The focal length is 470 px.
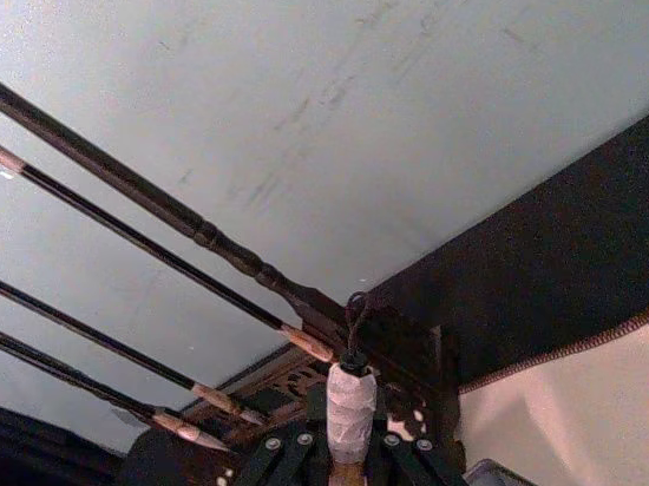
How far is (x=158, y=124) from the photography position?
39.4 cm

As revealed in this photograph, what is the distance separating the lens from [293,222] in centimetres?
45.2

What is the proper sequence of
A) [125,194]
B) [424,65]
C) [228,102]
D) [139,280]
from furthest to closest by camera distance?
[139,280]
[228,102]
[424,65]
[125,194]

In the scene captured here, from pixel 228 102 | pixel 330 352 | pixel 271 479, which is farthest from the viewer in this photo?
pixel 228 102

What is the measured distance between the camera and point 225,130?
389 mm

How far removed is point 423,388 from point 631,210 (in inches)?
6.78

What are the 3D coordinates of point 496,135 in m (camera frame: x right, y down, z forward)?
(0.131, -0.083, 0.357)

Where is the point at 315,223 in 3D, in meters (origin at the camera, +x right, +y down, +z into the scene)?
(-0.009, -0.019, 0.449)

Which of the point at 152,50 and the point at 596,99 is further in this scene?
the point at 152,50

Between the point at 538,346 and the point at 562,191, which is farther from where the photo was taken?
the point at 562,191

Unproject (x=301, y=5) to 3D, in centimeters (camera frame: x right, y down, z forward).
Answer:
(-1.5, -15.9, 31.2)

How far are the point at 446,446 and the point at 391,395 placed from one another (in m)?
0.047

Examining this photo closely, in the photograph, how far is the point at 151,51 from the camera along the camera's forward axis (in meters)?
0.349

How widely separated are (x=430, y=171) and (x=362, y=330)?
0.166m

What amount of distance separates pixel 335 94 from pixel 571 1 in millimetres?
163

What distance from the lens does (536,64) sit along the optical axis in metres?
0.316

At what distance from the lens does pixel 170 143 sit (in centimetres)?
40.6

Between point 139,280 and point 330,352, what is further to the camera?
point 139,280

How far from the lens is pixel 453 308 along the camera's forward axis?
37.2 centimetres

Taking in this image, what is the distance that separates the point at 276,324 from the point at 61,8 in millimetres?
280

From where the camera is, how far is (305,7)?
0.312m

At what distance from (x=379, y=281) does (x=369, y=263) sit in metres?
0.028

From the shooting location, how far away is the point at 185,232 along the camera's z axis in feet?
0.788
